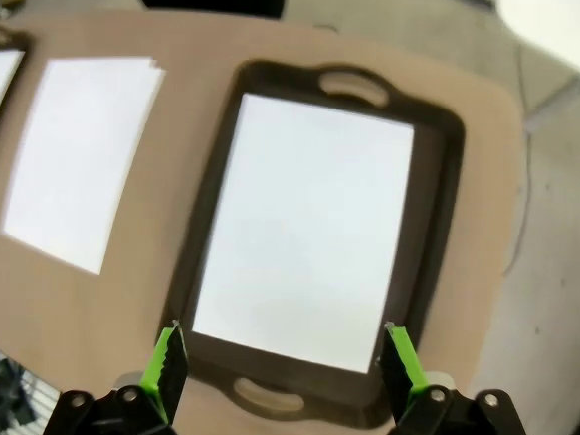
Q: how far away is the point at x=495, y=80 from the camera in this shot
Answer in millimetres.
A: 1337 millimetres.
Q: Quick one: depth of the point at x=417, y=139 in millimetres?
A: 411 millimetres.
Q: I'd like the distance from the camera to the point at x=300, y=84. Answer in millimetres.
A: 423 millimetres.
Q: Which has the larger depth value, the point at x=366, y=82 or the point at x=355, y=414?
A: The point at x=366, y=82.
Q: distance camera the point at x=293, y=207
Answer in millimetres.
A: 412 millimetres.
Q: What's the depth of the point at x=147, y=13 in this frame in millimetres?
A: 466 millimetres.
